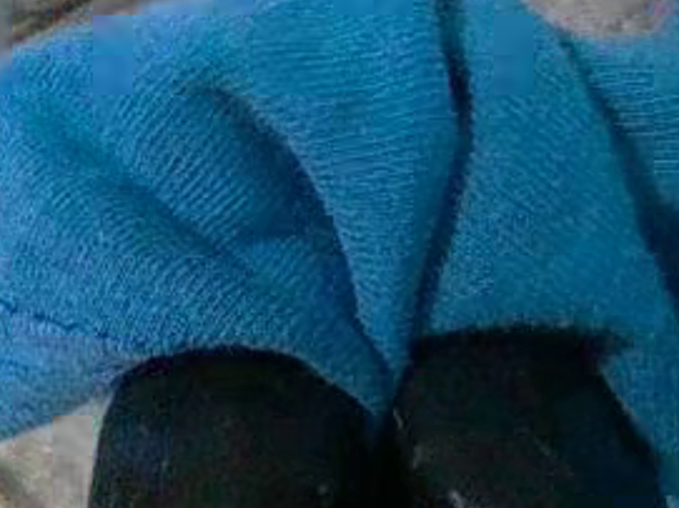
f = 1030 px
From the lens, the surface at (36, 334) is about 7.4 cm away.
Relative to the camera, the surface at (597, 223) sits at a depth of 7.3 cm.
Looking through the camera, the surface at (627, 236) is about 7.5 cm away.
